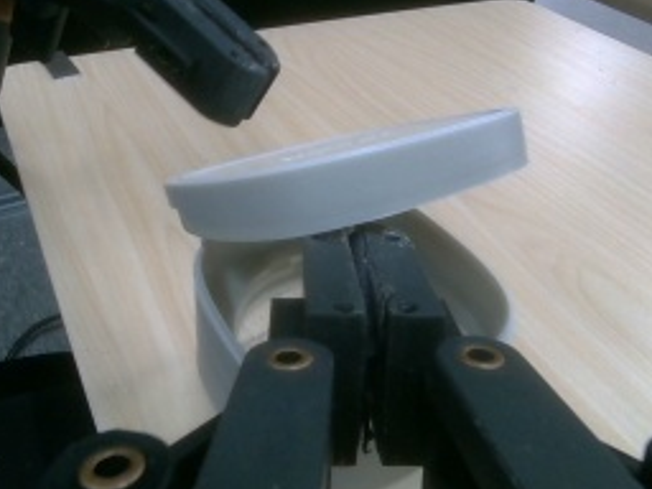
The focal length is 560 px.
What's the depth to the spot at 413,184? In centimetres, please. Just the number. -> 8.9
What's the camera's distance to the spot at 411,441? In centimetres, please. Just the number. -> 8.3
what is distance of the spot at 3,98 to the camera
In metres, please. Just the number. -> 0.398
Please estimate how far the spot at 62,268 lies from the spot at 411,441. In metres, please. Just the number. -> 0.247
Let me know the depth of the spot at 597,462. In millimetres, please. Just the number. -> 58
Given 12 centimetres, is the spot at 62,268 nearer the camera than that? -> no
